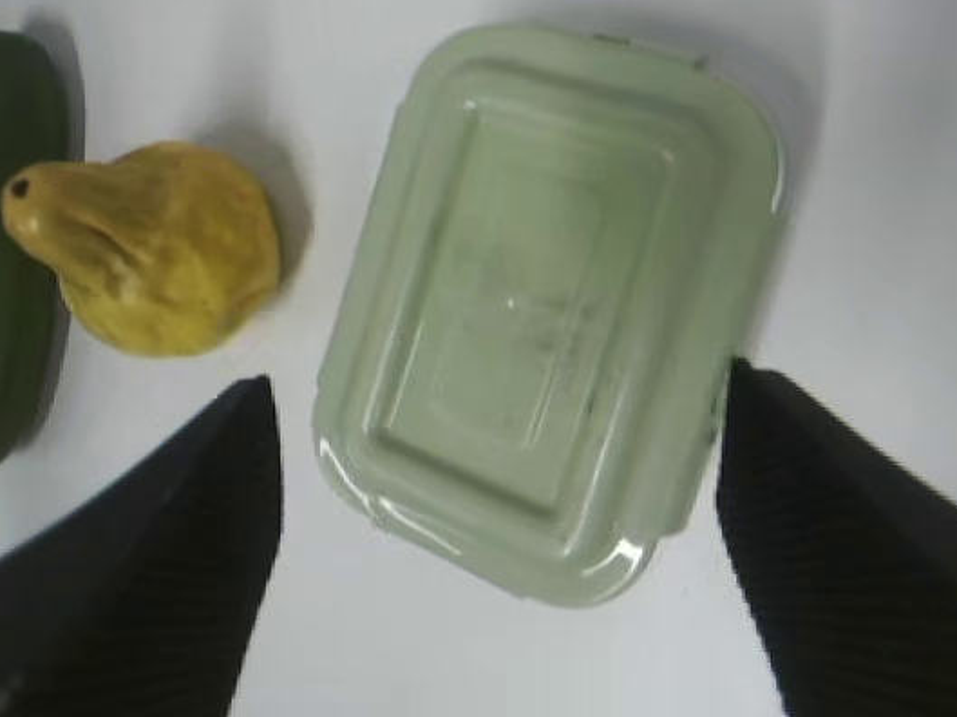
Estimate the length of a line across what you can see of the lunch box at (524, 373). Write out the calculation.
True size ≈ 13.7 cm
Edges: (462, 567), (631, 43)
Size in pixels = √((631 − 462)² + (567 − 43)²) = 551 px
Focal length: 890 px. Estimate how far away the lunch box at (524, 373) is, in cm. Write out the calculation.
Distance = focal length × true size ÷ size in pixels = 890 × 13.7 ÷ 551 = 22.1 cm
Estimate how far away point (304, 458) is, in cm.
31.4
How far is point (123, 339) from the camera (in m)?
0.28
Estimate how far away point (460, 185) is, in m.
0.23
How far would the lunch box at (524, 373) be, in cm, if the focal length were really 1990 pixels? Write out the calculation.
Distance = focal length × true size ÷ size in pixels = 1990 × 13.7 ÷ 551 = 49.5 cm
